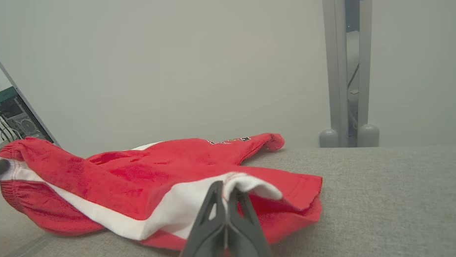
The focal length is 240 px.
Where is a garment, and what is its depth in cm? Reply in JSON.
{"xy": [72, 182], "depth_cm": 22.5}
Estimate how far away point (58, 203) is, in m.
0.227
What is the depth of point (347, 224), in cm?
17.3
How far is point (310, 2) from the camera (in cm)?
42.5
